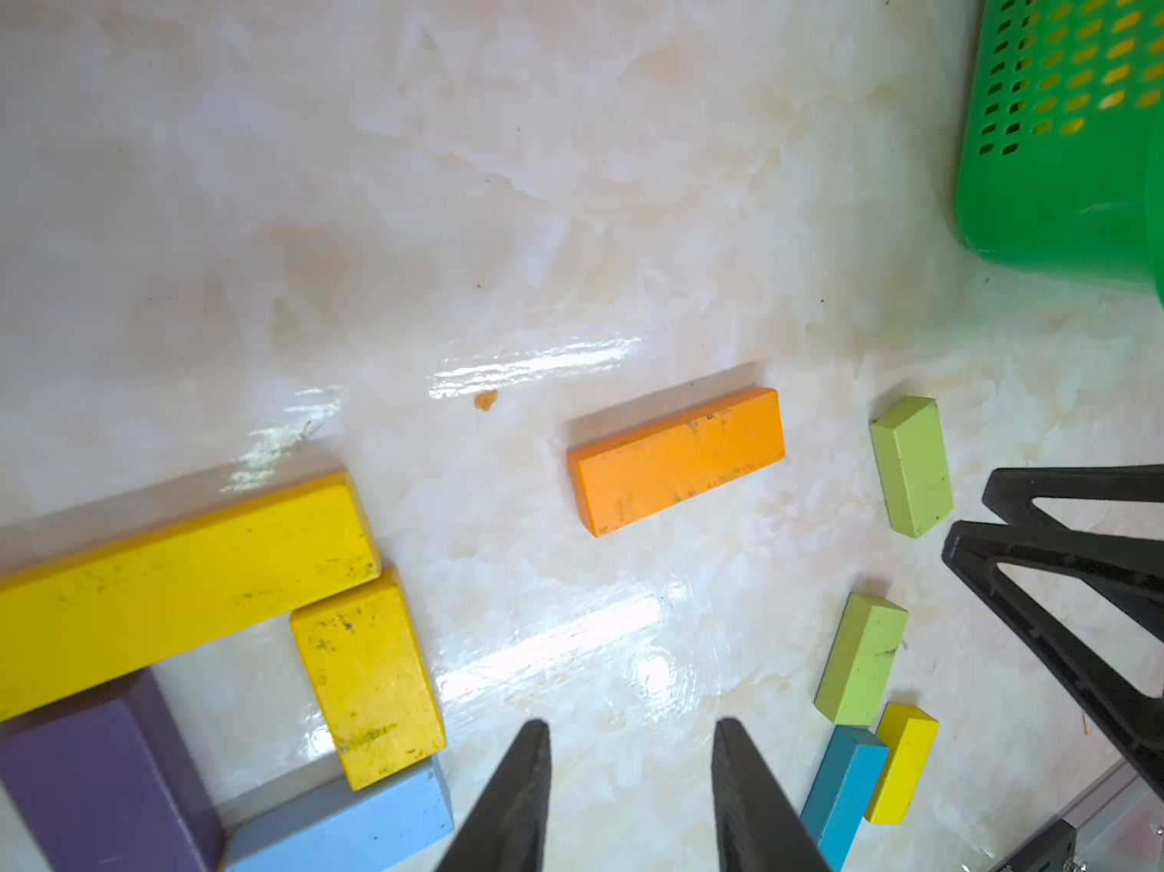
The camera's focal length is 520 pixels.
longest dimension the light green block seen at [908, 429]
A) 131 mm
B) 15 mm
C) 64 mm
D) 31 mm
C)
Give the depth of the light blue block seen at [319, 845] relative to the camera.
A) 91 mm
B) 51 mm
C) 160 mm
C)
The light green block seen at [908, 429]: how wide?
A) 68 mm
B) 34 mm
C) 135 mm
B)
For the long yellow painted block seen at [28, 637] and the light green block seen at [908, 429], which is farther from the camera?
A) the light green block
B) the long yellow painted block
A)
